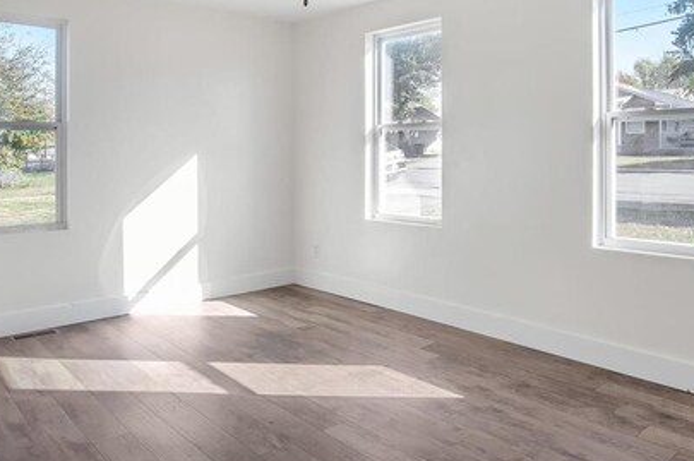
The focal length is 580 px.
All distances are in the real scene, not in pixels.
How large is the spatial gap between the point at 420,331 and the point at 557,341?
3.23 feet

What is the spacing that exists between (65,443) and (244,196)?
306cm

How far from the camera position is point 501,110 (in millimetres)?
3956

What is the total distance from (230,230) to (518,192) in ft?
8.95

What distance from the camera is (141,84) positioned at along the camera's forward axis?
473cm

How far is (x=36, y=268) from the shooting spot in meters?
4.39

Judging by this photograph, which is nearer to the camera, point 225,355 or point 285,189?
point 225,355

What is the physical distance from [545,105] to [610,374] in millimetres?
1691

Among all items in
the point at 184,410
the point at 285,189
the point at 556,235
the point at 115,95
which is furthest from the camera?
the point at 285,189

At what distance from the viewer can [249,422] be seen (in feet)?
9.57

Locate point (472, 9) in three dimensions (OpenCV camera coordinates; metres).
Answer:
(0.90, -1.59, 4.04)

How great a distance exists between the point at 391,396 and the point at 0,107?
3.40 m

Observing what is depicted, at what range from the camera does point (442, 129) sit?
4383 millimetres

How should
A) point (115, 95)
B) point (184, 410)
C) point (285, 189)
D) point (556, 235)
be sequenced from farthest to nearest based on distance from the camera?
1. point (285, 189)
2. point (115, 95)
3. point (556, 235)
4. point (184, 410)

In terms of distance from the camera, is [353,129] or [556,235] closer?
[556,235]

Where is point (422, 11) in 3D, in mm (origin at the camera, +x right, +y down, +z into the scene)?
(590, -1719, 4412)

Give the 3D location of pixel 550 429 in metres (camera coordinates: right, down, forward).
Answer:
(0.96, 0.93, 2.80)

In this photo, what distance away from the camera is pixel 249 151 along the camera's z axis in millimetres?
5492

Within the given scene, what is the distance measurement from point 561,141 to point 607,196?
44 centimetres

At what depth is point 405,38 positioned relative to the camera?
15.6 feet

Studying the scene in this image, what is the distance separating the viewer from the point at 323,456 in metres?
2.59

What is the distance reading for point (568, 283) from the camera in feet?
12.1
